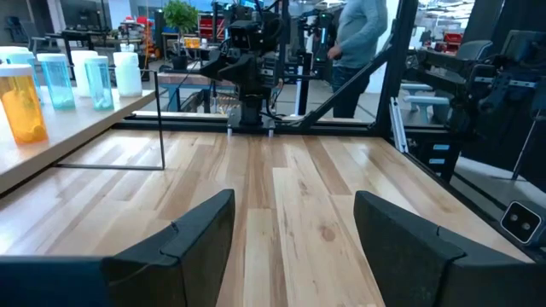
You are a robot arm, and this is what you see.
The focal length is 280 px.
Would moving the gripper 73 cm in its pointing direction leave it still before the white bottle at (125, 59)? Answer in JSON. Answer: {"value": false}
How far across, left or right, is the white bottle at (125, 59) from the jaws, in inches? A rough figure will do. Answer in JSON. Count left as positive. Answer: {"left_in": 9}
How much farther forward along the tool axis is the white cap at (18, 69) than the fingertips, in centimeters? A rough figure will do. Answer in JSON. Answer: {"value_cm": 12}
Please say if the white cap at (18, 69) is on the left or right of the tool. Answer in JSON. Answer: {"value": "left"}
